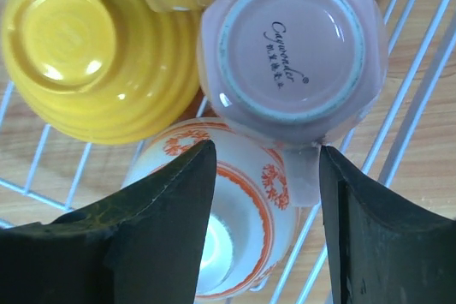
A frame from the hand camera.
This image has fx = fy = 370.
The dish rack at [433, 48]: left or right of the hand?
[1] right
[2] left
[1]
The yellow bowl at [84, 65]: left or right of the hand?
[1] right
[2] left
[2]
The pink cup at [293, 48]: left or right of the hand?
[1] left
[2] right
[2]
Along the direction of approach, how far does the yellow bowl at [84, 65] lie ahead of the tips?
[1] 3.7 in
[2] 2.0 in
[2]
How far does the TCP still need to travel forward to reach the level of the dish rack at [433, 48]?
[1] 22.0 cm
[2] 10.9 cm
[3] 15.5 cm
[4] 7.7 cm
[2]
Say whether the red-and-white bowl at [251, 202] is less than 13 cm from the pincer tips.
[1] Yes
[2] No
[1]
